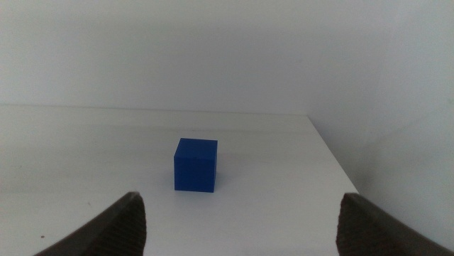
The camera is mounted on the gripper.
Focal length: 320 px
> Give the distance from the end effector fingertips to the blue cube.
(A) 175 mm
(B) 288 mm
B
